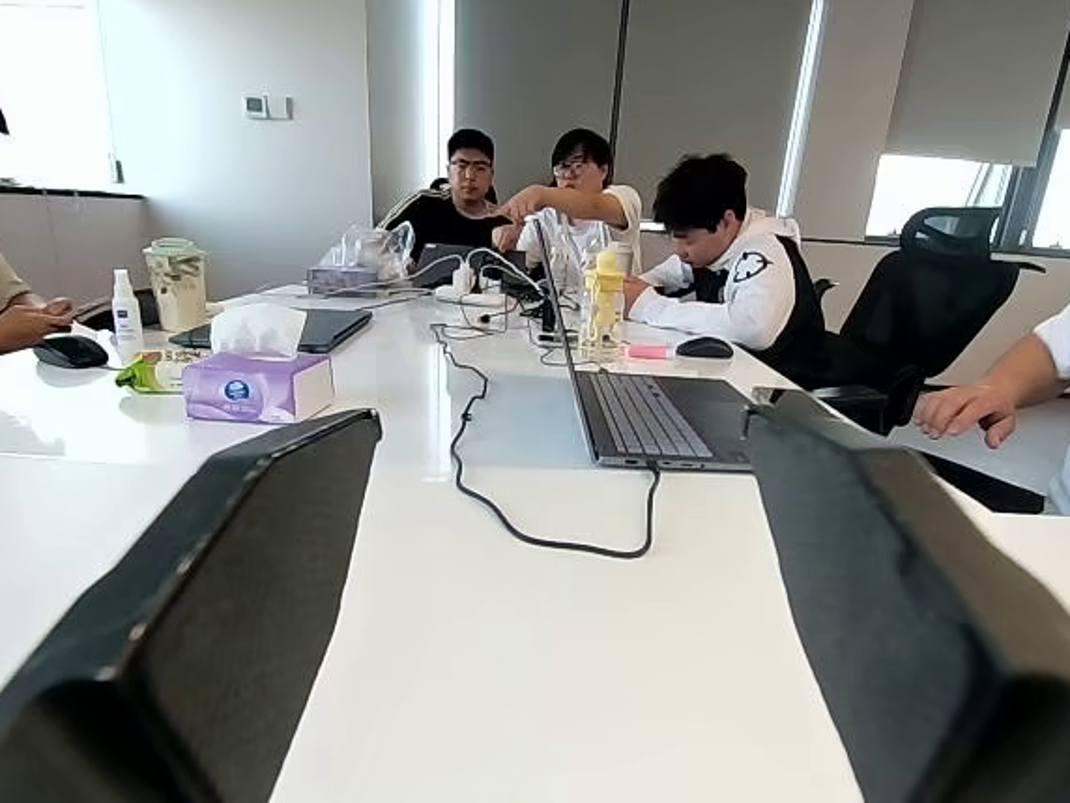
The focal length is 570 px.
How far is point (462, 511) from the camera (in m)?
0.44
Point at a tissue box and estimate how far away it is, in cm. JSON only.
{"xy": [227, 386], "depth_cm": 59.3}
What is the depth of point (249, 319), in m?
0.63
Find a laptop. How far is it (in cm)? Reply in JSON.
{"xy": [679, 423], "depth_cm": 63.4}
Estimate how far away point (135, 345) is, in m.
0.80
